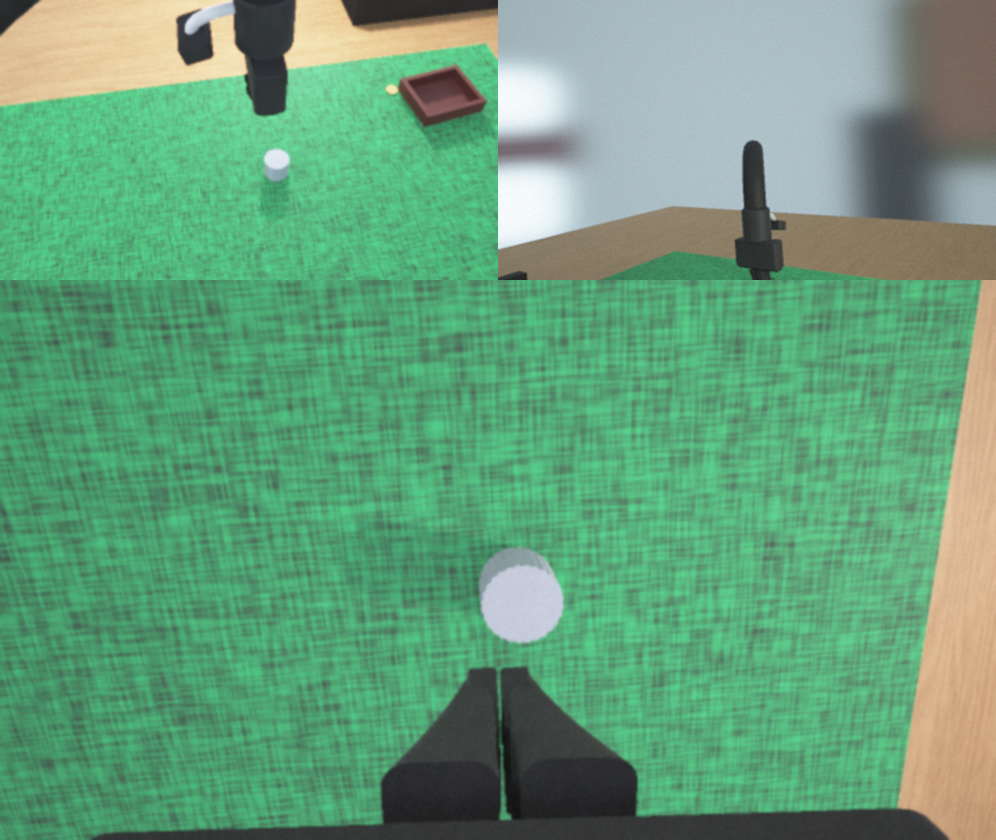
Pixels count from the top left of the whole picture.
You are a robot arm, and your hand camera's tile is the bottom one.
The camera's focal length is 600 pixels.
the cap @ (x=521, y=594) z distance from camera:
0.274 m
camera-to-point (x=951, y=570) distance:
0.986 m
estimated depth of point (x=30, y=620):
0.296 m
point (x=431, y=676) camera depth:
0.318 m
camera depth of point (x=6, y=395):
0.266 m
